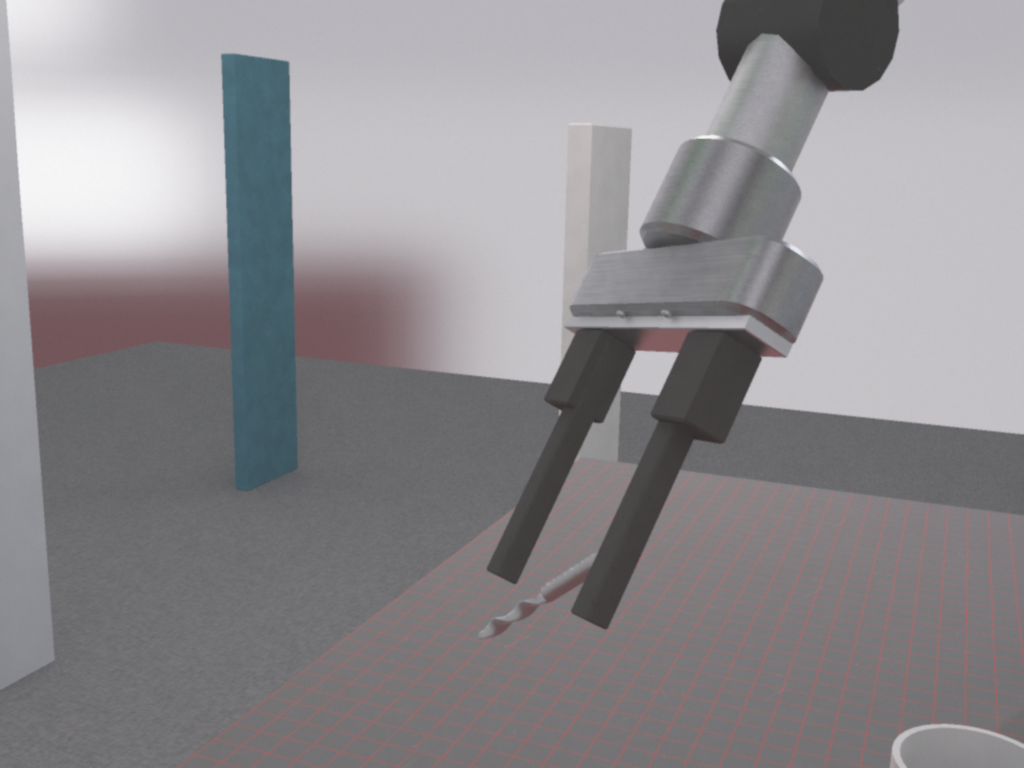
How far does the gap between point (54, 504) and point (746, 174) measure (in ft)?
11.495

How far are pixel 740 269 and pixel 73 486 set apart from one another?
369.6 centimetres

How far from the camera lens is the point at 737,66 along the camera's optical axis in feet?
1.572

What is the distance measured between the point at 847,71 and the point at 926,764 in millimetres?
308

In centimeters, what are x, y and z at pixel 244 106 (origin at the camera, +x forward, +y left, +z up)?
(346.8, 85.2, 88.4)

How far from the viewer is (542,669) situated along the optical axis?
70.5 centimetres

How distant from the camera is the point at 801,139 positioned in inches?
17.84

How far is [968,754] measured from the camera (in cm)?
49.1

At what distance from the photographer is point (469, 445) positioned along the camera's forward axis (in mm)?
4332

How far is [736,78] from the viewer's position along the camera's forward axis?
1.512ft

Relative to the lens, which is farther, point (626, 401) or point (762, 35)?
point (626, 401)

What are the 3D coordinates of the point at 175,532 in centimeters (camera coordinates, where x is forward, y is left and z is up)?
(329.8, 101.9, -45.0)

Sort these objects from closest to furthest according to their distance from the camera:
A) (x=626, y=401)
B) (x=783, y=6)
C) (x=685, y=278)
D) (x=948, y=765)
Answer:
(x=685, y=278) → (x=783, y=6) → (x=948, y=765) → (x=626, y=401)

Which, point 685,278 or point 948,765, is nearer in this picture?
point 685,278

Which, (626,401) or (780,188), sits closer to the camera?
(780,188)

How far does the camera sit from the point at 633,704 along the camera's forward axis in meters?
0.663

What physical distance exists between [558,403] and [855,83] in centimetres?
18.3

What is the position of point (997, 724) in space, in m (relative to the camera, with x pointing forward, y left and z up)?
(0.649, -0.289, -0.203)

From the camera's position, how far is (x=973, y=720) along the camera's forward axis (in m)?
0.653

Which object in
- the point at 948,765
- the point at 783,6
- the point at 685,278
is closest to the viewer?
the point at 685,278

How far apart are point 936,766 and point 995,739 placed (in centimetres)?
2.9

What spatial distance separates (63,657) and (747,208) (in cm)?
244.2

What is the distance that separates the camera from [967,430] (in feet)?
15.572
